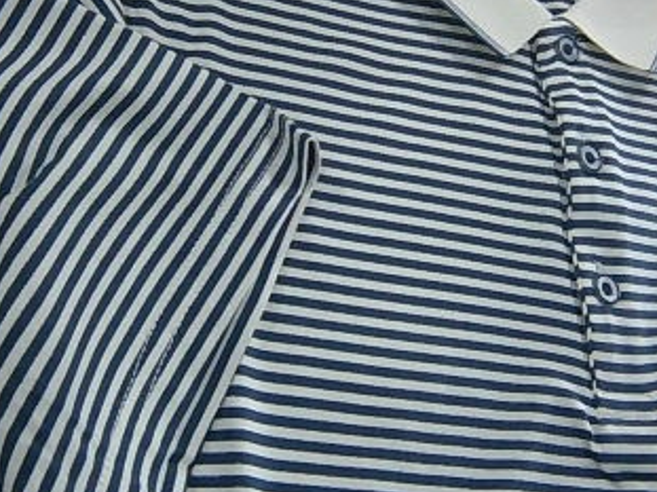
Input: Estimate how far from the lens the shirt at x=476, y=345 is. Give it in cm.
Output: The camera is separated from the shirt at x=476, y=345 by 33.0 centimetres.
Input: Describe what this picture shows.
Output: A close-up of a navy and white striped polo shirt with a white collar, a buttoned placket and a sleeve folded across the front.
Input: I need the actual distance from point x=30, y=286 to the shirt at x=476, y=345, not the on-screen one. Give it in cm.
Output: The 3D distance between point x=30, y=286 and the shirt at x=476, y=345 comes to 14.5 centimetres.
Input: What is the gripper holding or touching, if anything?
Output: No gripper is visible
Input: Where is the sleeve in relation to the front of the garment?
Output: The sleeve is lying on top of the left side of the front, as seen in the photo.
